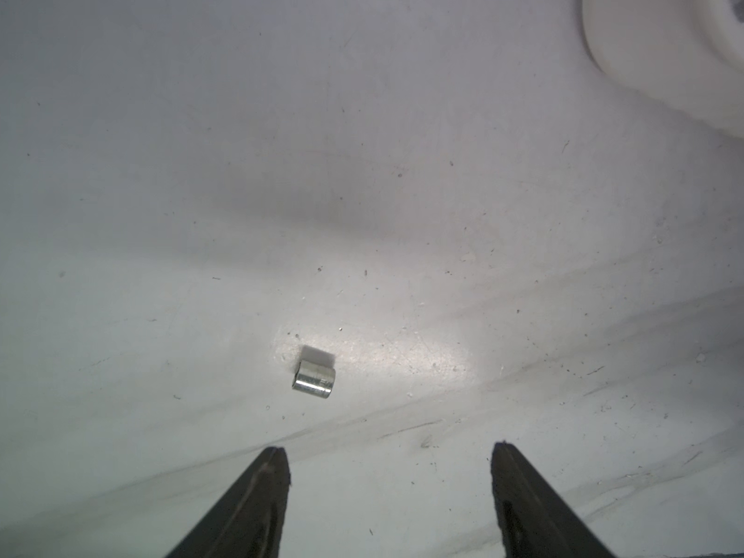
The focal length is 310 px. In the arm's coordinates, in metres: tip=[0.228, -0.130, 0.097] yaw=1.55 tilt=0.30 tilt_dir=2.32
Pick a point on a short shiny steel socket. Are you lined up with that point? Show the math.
Short shiny steel socket: at (314, 378)
Where the gripper would land: (343, 333)
Error right in the image ≈ -0.017 m
Error up in the image ≈ -0.018 m
Image right, in the arm's axes = (cos(yaw), sin(yaw)) = (cos(1.55), sin(1.55)) = (0.021, 1.000)
Image up, in the arm's axes = (-sin(yaw), cos(yaw)) = (-1.000, 0.021)
Move = error right × image right + error up × image up = -0.017 × (0.021, 1.000) + (-0.018) × (-1.000, 0.021) = (0.018, -0.017) m
New position = tip + move = (0.228, -0.130) + (0.018, -0.017) = (0.246, -0.147) m
Distance to move = √(0.018² + (-0.017)²) = 0.025 m
Lined up (within 0.02 m)? 0.025 ≥ 0.02, so no
